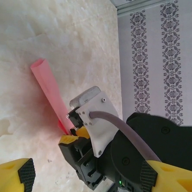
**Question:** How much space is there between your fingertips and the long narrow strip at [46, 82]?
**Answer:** 255 mm

